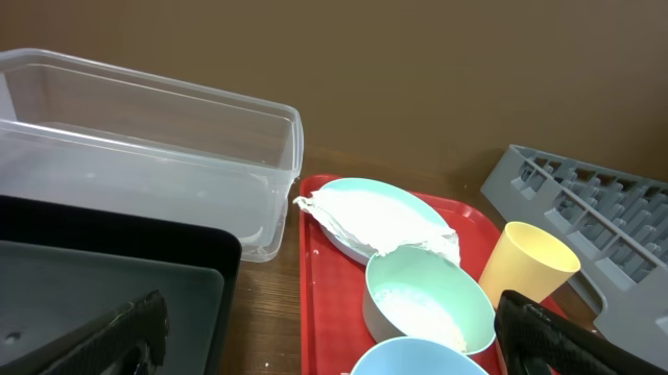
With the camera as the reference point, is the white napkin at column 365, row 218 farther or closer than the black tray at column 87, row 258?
farther
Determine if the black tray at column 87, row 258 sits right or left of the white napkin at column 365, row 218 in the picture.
left
